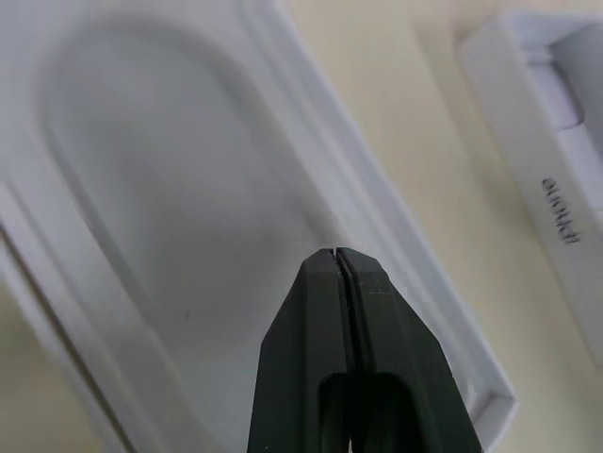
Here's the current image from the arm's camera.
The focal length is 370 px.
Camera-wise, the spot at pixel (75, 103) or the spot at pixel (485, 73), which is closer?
The spot at pixel (75, 103).
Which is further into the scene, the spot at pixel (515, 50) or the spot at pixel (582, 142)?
The spot at pixel (582, 142) is deeper.
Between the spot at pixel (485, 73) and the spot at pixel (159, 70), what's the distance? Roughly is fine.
15 cm or so.
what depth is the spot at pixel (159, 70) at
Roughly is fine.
Roughly 10 cm.
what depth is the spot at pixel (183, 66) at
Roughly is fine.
Somewhere near 11 cm.
